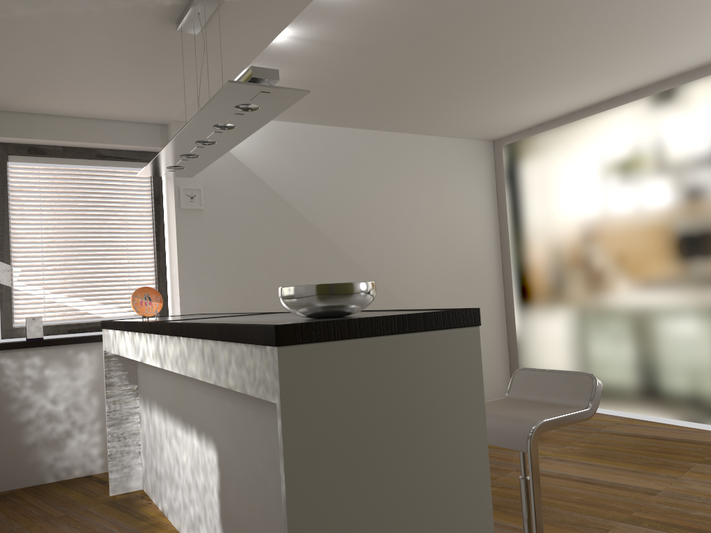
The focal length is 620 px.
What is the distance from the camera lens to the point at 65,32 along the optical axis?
10.6 feet

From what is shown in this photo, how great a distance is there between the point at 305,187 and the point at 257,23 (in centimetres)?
226

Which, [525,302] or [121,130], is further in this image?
[525,302]

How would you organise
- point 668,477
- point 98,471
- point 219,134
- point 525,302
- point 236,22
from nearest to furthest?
point 219,134, point 236,22, point 668,477, point 98,471, point 525,302

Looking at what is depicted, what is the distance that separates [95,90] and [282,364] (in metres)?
3.33

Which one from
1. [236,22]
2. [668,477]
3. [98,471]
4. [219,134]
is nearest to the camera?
[219,134]

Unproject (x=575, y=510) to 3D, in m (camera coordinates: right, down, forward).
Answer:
(1.15, 1.28, 3.22)

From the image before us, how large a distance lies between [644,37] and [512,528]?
316cm

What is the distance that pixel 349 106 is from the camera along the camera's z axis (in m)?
5.08

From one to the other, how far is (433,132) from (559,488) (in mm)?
3651

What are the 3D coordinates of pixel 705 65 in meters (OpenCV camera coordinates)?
(2.63, -1.51, 4.63)

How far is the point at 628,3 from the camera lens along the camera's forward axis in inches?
138

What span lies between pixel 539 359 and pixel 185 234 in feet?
11.8

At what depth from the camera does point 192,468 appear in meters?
2.99

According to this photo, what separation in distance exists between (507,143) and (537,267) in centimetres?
135

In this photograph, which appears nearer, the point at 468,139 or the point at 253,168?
the point at 253,168

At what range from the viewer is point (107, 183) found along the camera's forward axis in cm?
491

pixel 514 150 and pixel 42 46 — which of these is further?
pixel 514 150

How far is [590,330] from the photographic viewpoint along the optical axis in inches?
220

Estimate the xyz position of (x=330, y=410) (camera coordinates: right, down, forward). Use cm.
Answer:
(-6, 37, 158)

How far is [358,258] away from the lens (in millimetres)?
5671

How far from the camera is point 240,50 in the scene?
3.60 m

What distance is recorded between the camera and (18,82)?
153 inches
